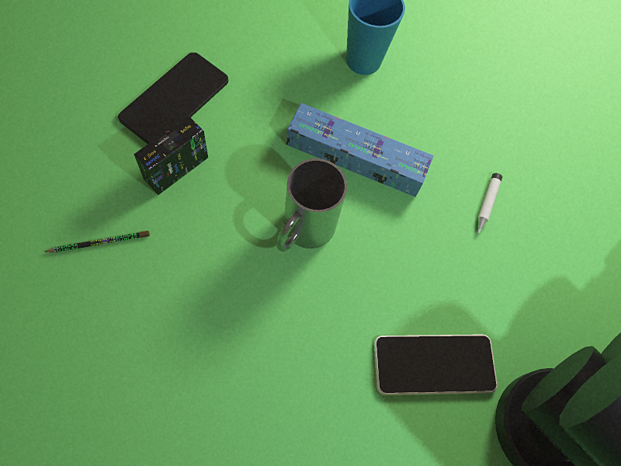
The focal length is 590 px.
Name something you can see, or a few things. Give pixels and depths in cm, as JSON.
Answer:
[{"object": "pencil", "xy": [99, 241], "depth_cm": 74.3}, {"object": "phone", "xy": [435, 364], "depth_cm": 71.4}, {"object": "mug", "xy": [313, 193], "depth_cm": 77.0}, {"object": "marker", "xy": [489, 200], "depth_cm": 80.0}]

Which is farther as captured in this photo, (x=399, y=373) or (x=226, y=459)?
(x=399, y=373)

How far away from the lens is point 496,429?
0.693 m

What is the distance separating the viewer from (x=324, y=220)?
0.690m

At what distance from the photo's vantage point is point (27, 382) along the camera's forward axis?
0.679 metres

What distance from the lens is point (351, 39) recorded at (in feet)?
2.711

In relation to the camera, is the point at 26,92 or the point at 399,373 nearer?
the point at 399,373

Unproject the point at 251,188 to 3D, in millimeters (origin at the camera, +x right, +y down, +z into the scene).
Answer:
(-79, -60, 796)

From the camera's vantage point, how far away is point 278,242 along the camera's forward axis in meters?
0.692

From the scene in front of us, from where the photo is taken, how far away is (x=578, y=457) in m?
0.574

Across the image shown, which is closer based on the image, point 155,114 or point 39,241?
point 39,241

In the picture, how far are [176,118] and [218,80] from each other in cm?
8.6

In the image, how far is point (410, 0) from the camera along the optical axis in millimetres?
946

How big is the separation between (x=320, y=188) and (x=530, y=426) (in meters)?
0.372

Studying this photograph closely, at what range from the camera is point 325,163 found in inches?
27.26

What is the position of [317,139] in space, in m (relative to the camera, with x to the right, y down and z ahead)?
(0.010, -0.125, 0.786)

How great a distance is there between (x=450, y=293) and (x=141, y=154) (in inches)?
16.80

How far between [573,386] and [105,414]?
500 mm
